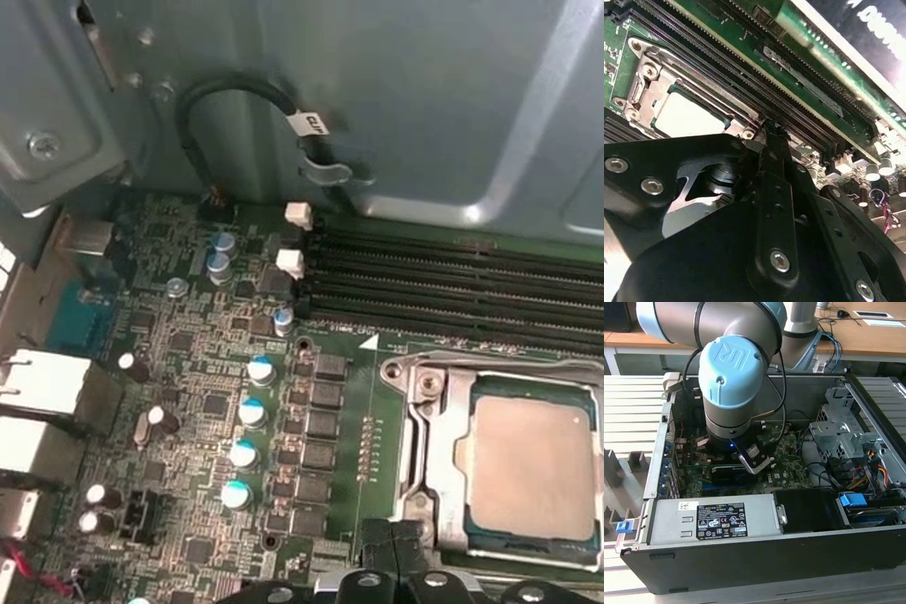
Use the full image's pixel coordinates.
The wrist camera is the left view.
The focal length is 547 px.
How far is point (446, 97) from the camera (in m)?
0.165
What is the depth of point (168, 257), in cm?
20.5
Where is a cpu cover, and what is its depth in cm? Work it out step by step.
Position in the image: (442, 453)
Opposite edges: (528, 561), (543, 363)
Apparent size = sqrt((543 - 528)**2 + (561 - 363)**2) = 199 px
Actual size ~ 6.7 cm
Depth = focal length * actual size / apparent size = 547 * 6.7 / 199 = 18.4 cm
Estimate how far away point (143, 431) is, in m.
0.175
